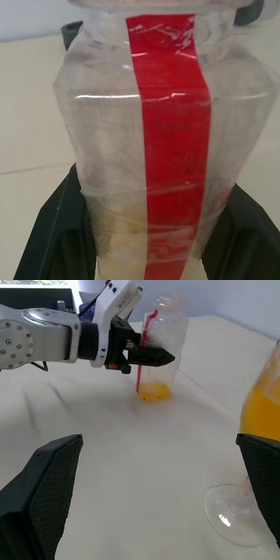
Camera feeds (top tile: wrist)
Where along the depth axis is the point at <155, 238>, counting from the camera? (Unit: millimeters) 64
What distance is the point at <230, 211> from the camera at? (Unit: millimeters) 65
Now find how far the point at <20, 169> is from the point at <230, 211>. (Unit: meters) 0.195
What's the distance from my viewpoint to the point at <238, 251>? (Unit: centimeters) 6.4
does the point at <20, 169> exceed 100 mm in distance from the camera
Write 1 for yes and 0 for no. 1
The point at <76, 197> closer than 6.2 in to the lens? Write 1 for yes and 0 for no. 1
